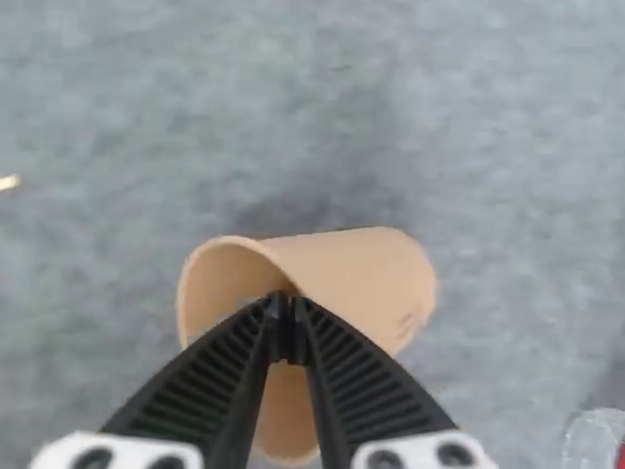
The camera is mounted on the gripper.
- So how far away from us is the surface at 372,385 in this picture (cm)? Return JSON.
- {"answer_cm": 9.3}
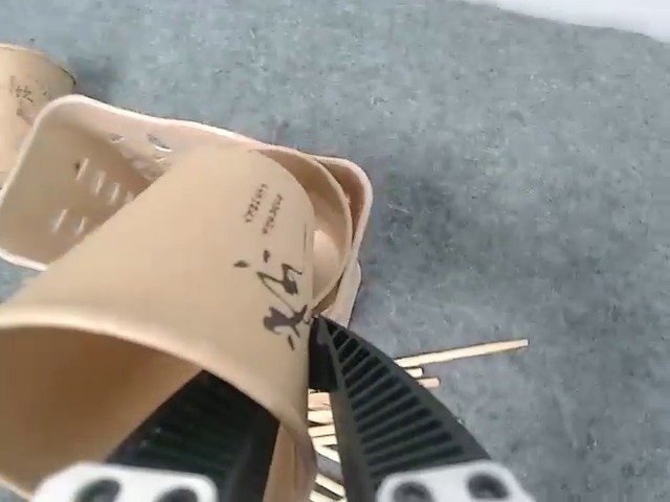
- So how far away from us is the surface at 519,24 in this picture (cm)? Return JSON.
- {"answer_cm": 38.1}
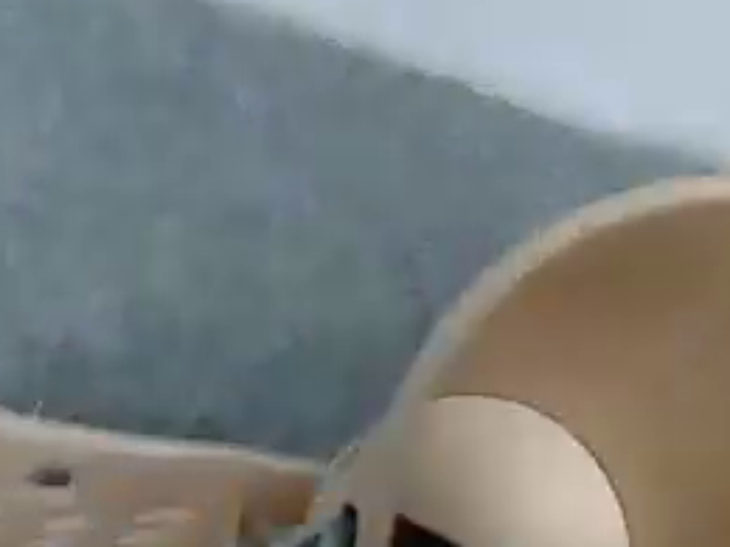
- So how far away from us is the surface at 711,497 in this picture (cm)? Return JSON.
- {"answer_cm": 18.4}
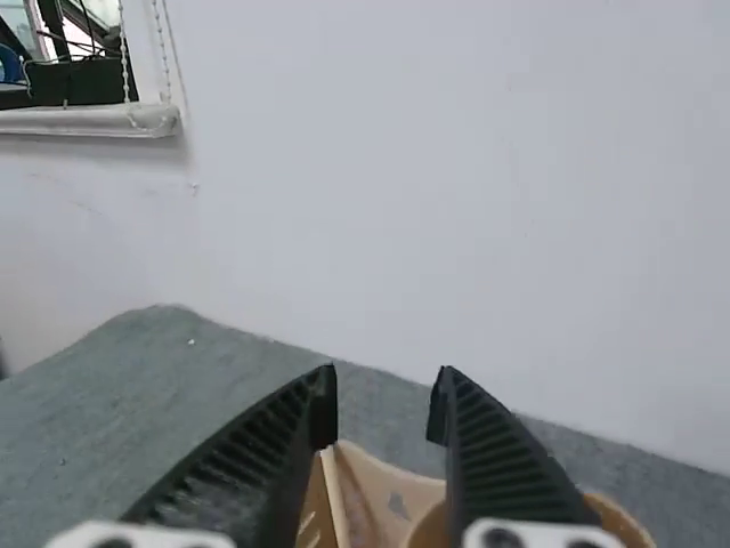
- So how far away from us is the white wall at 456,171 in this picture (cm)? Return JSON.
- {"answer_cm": 39.0}
